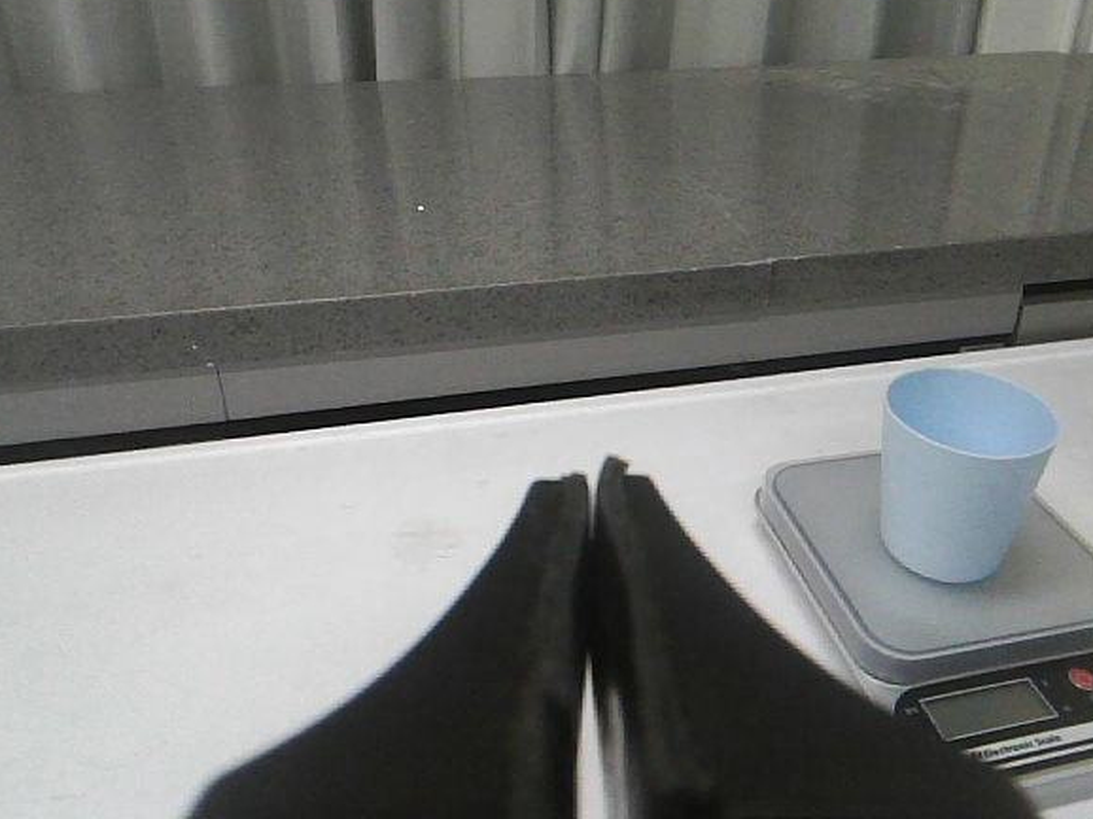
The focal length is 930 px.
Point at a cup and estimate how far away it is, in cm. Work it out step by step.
Location: (959, 517)
Edges: (963, 582), (972, 368)
Span in the image = sqrt((972 - 963)^2 + (582 - 368)^2) = 214 px
Actual span ≈ 10.1 cm
Distance = focal length * actual span / span in the image = 930 * 10.1 / 214 = 43.9 cm
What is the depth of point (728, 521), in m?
0.55
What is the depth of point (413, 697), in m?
0.07
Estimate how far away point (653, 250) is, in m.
0.66
